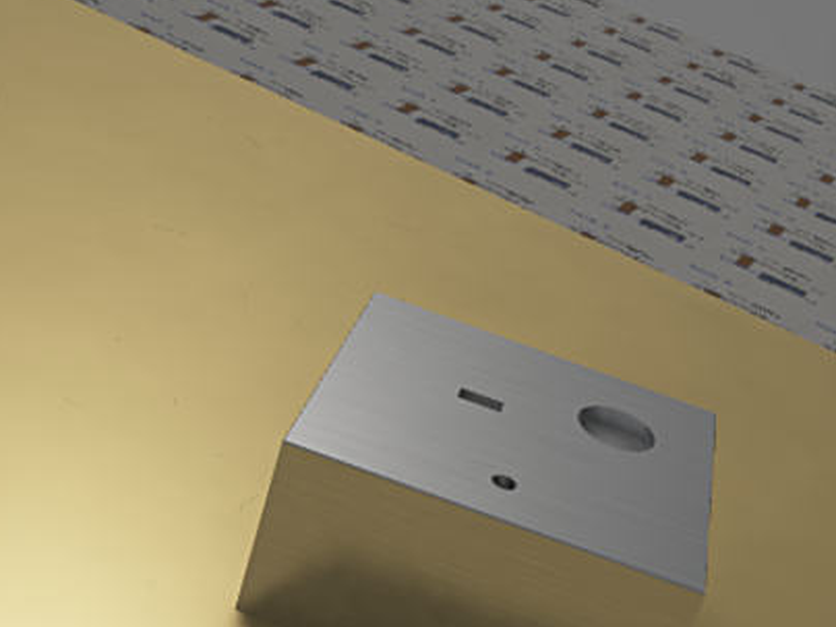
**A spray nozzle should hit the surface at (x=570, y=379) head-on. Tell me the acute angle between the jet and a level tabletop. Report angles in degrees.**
90°.

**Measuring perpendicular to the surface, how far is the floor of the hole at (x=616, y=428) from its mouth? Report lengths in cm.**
0.5 cm.

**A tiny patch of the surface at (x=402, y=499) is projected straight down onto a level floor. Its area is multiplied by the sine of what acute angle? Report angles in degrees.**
0°.

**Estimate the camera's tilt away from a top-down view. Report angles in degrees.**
65°.

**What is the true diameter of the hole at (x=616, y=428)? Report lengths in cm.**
2.2 cm.

